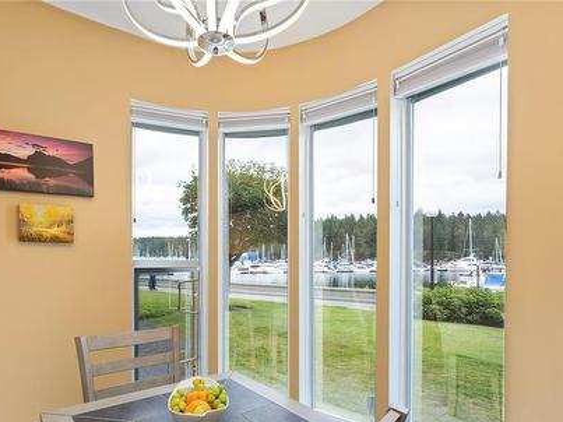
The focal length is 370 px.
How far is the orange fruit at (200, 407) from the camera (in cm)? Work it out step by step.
Endpoints: (185, 408), (211, 408)
Physical span ≈ 8.5 cm
Span in pixels = 211 − 185 = 26 px
Depth = focal length × physical span ÷ span in pixels = 370 × 8.5 ÷ 26 = 121.0 cm
